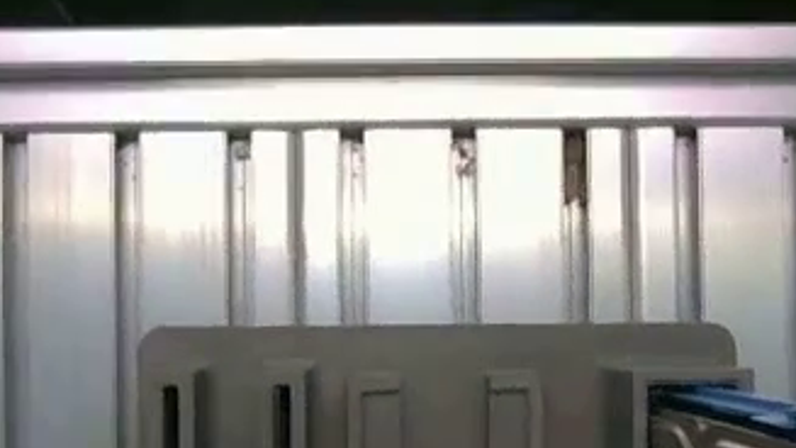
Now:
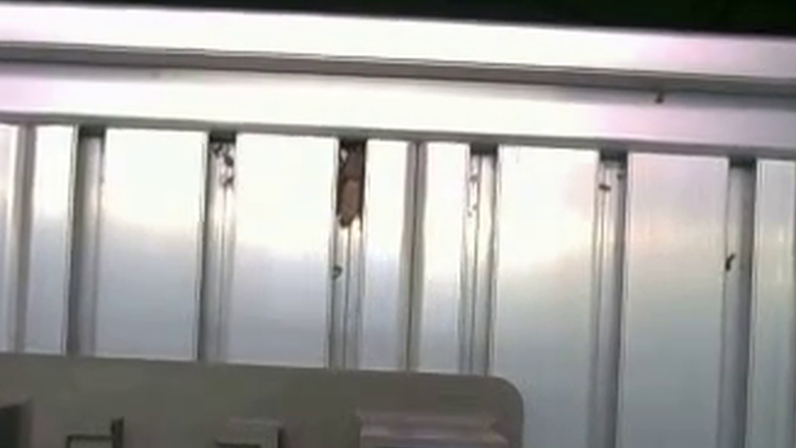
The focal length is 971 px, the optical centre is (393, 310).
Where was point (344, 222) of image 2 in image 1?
[568, 201]
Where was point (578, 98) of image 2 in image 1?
[757, 84]
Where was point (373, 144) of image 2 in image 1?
[592, 132]
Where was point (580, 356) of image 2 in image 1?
[777, 305]
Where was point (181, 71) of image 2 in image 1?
[423, 79]
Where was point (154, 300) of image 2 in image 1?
[415, 277]
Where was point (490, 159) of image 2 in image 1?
[689, 140]
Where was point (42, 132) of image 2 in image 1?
[308, 136]
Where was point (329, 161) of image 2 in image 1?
[556, 149]
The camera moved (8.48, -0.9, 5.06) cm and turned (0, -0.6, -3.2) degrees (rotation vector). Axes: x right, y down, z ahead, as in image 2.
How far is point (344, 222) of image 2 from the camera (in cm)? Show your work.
In image 1: (568, 201)
Lens distortion: small
With the camera's turn undone = (568, 201) rotated by (0, 0.6, 3.2) degrees = (584, 211)
Disparity in x = 584 − 344 = 240 px
Pixels from centre = 584 − 393 = 191 px
Depth = (focal length × move right − pixels from centre × move ahead) / disparity = (971 × 8.48 − 191 × 5.06) / 240 = (8234.08 − 966.46) / 240 = 7267.62 / 240 = 30.3 cm
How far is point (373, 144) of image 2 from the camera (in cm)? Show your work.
In image 1: (592, 132)
Lens distortion: small
With the camera's turn undone = (592, 132) rotated by (0, 0.6, 3.2) degrees = (612, 143)
Disparity in x = 612 − 373 = 239 px
Pixels from centre = 612 − 393 = 219 px
Depth = (focal length × move right − pixels from centre × move ahead) / disparity = (971 × 8.48 − 219 × 5.06) / 239 = (8234.08 − 1108.14) / 239 = 7125.94 / 239 = 29.8 cm
